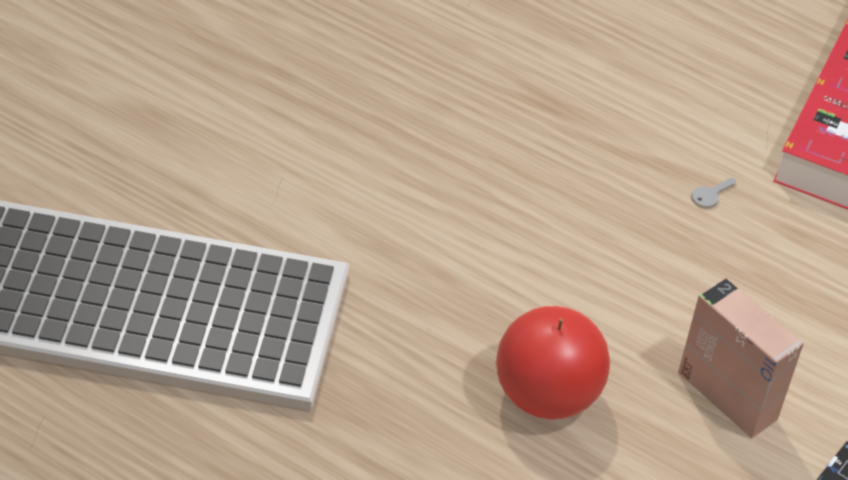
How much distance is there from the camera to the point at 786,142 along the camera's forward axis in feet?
4.993

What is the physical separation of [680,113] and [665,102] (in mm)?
16

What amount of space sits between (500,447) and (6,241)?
38.9 cm

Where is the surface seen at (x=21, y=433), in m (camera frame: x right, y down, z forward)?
(-0.273, 0.131, 1.334)

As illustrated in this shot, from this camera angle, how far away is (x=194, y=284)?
55.65 inches

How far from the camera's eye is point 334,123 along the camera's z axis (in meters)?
1.551

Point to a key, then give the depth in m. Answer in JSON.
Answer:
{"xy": [710, 194], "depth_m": 1.523}

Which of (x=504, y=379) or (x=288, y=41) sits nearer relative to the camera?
(x=504, y=379)

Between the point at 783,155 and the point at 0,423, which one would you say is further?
the point at 783,155

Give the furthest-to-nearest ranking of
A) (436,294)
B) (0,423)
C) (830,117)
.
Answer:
(830,117) > (436,294) > (0,423)

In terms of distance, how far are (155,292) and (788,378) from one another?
1.470ft

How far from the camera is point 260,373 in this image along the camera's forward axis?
4.464 ft

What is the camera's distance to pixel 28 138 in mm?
1518

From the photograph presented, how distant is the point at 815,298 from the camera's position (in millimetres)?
1464

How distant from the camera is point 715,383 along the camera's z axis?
1.376 metres

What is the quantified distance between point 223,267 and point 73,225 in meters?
0.117

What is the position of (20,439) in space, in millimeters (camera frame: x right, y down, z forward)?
(-273, 135, 1331)

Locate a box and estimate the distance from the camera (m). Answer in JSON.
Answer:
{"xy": [739, 357], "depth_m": 1.339}

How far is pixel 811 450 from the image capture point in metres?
1.370
